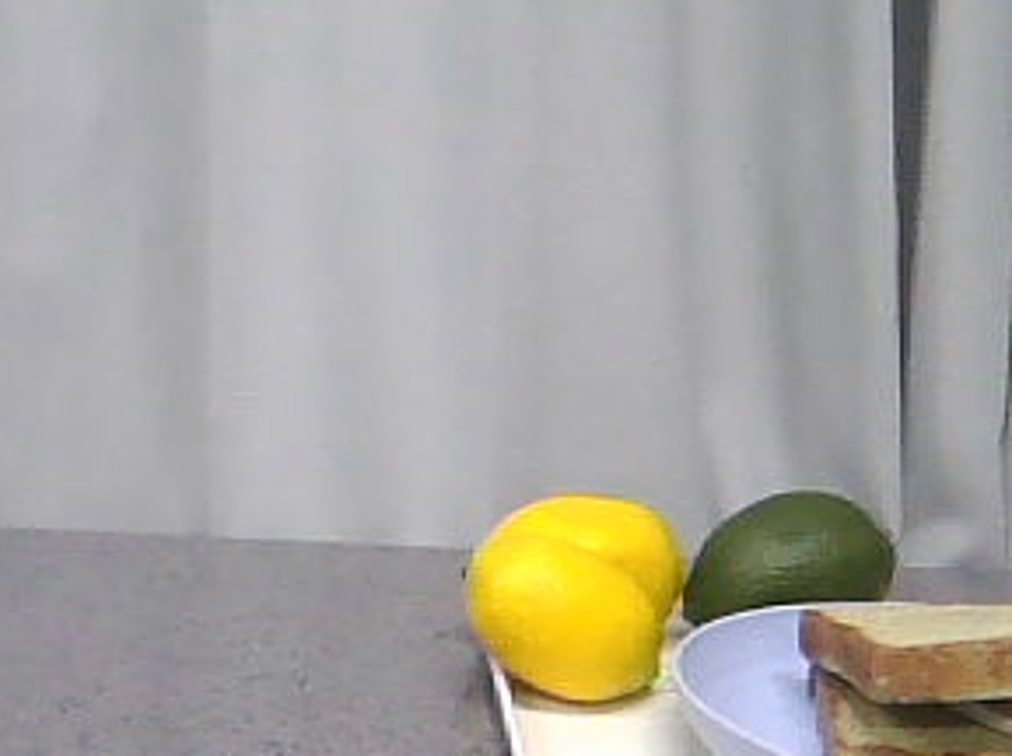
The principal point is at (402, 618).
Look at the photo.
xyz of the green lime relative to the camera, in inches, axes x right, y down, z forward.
(6.2, -1.1, 26.9)
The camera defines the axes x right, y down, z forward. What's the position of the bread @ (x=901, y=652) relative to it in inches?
(6.1, 0.4, 21.0)
